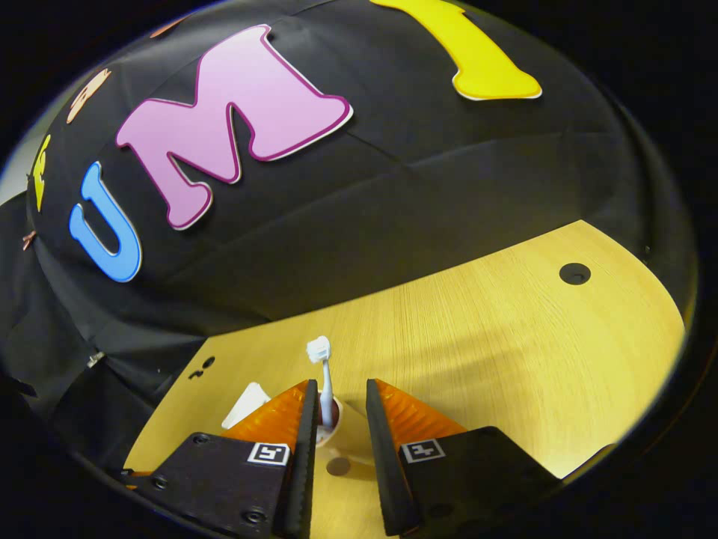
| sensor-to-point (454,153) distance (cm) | 28.1 |
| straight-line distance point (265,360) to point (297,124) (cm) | 48.1 |
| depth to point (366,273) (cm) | 43.3 |
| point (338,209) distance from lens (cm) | 34.0 |
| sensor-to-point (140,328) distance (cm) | 55.5 |
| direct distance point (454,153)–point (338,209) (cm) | 19.5 |
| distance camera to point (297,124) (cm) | 25.2 |
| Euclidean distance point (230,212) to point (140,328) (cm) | 68.9 |
